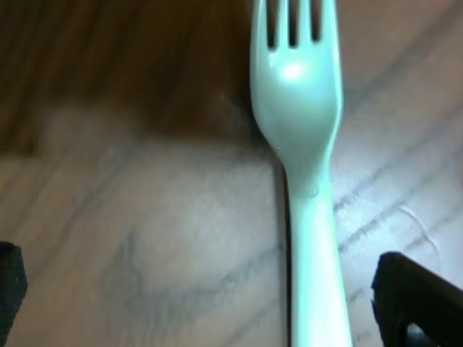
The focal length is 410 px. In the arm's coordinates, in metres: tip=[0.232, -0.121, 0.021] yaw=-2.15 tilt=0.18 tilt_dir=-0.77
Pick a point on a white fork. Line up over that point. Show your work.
White fork: at (295, 72)
Where the gripper would land: (192, 211)
Offset right in the picture ≈ 0.029 m
Offset up in the picture ≈ 0.045 m
Picture right, in the arm's axes = (cos(yaw), sin(yaw)) = (cos(-2.15), sin(-2.15)) = (-0.547, -0.837)
Picture up, in the arm's axes = (-sin(yaw), cos(yaw)) = (0.837, -0.547)
Move = offset right * picture right + offset up * picture up = 0.029 * (-0.547, -0.837) + 0.045 * (0.837, -0.547) = (0.022, -0.049) m
New position = tip + move = (0.232, -0.121) + (0.022, -0.049) = (0.254, -0.170) m
Length of the move = sqrt(0.022^2 + (-0.049)^2) = 0.054 m
Already lined up (within 0.02 m)? 0.054 >= 0.02, so no
